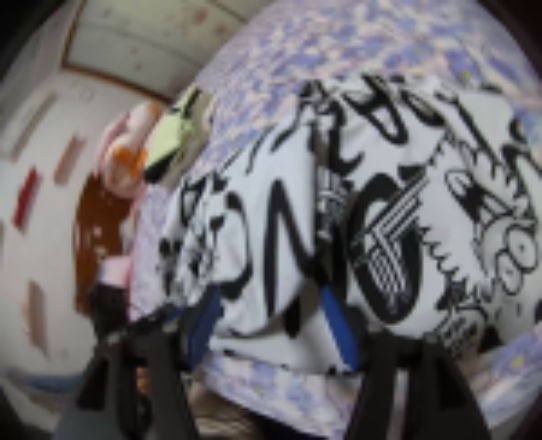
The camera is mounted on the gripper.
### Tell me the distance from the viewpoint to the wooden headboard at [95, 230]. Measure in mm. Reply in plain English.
1068 mm or so.

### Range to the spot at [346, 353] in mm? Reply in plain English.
Approximately 74 mm.

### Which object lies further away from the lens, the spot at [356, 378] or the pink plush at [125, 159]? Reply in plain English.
It's the pink plush at [125, 159].

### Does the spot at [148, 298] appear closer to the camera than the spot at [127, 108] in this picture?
yep

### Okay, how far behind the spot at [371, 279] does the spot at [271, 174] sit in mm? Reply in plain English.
I'd say 37 mm.

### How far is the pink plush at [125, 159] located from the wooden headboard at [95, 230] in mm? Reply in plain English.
Approximately 580 mm.

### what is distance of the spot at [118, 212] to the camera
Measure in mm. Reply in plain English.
About 1229 mm from the camera.

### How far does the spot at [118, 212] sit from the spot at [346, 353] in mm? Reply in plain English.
Approximately 1663 mm.

